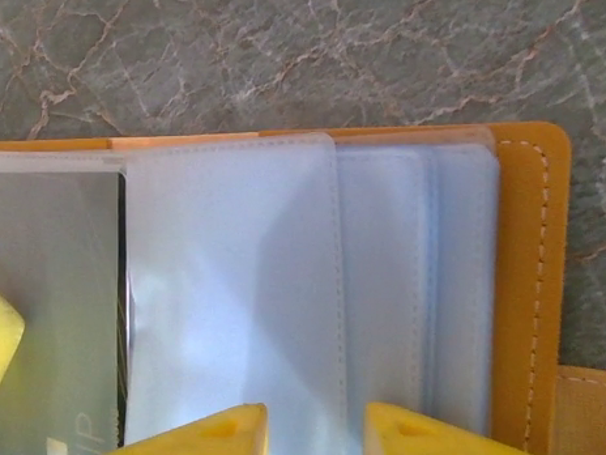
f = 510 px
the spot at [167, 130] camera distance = 4.9 inches.
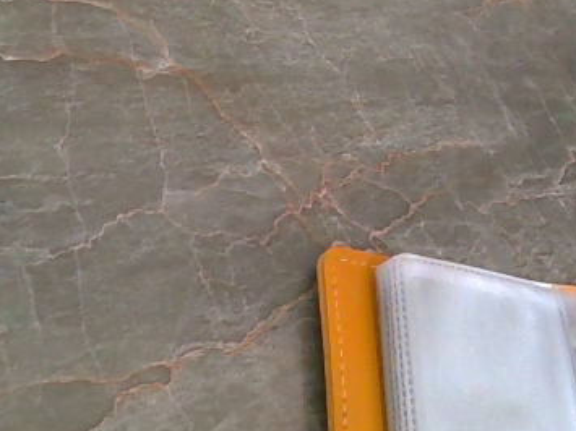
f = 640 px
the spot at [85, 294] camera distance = 5.2 inches.
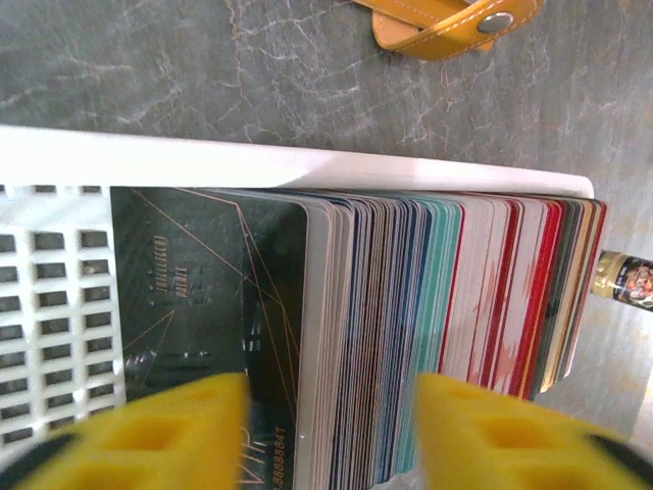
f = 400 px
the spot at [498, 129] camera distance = 7.6 inches.
